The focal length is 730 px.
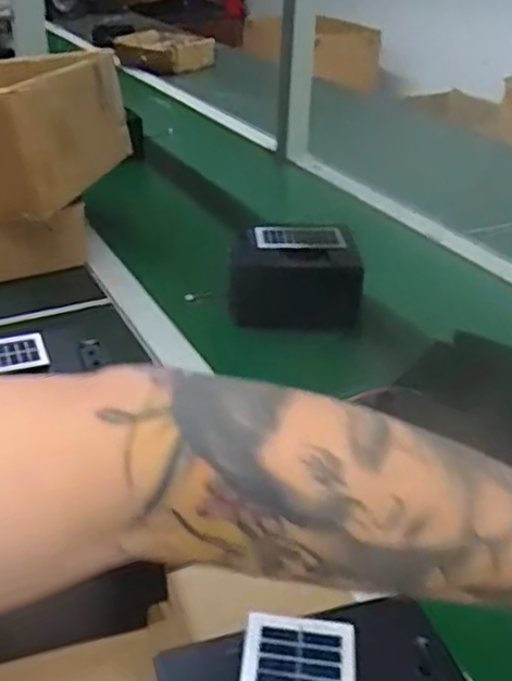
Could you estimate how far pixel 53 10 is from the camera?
8.016ft

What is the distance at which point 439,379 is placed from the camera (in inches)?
25.20

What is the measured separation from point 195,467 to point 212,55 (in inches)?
68.27

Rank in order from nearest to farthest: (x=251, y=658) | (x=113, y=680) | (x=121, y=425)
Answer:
(x=121, y=425), (x=251, y=658), (x=113, y=680)

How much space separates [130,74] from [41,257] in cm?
114.0

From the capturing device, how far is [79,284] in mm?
814

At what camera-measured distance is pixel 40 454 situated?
26.7 cm

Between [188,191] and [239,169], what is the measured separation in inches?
6.48

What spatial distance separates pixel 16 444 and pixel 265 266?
492mm

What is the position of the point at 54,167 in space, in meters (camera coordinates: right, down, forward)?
(-0.240, -0.207, 0.852)

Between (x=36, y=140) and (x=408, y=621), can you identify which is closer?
(x=408, y=621)

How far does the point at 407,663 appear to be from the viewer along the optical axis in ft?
1.17

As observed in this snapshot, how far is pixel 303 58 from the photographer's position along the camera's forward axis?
1.20m

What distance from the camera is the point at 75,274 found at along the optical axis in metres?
0.83

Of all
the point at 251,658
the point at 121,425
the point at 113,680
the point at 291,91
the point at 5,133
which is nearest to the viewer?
the point at 121,425

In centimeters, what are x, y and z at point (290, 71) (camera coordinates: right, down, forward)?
(5.8, -45.3, 122.3)

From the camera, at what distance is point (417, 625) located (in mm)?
372

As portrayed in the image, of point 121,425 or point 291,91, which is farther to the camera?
point 291,91

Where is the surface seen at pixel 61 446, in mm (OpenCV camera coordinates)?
(-72, 40, 268)

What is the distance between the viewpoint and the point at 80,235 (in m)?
0.85

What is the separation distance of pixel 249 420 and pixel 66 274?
0.60 m

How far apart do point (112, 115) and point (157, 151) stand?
38.9 cm

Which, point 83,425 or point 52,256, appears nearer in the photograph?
point 83,425
